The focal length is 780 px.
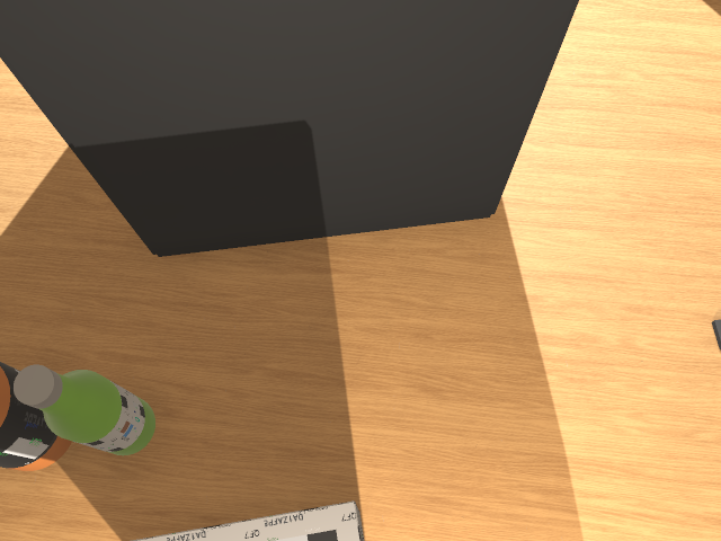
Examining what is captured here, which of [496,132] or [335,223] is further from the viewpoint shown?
[335,223]

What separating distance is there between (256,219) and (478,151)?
234 mm

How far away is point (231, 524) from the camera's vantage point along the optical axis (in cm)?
48.4

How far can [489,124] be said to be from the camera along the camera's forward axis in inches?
25.87

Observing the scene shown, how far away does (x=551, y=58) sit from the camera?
57.2 cm

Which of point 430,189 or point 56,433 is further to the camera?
point 430,189

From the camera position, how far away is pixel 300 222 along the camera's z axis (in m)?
0.808

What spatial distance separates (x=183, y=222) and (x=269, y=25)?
1.046 ft

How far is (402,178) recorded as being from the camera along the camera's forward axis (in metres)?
0.737

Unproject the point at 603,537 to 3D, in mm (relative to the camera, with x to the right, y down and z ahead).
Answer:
(235, 258, 754)

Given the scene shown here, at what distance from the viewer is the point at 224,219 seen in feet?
2.545

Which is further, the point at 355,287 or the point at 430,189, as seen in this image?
the point at 355,287

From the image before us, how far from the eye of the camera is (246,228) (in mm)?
804

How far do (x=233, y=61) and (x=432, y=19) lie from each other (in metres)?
0.136

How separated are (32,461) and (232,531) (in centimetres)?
34.7

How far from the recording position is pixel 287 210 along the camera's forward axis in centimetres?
77.4

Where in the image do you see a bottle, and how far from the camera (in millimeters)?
(87,408), 633 millimeters

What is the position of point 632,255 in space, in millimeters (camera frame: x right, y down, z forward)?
(295, -17, 846)
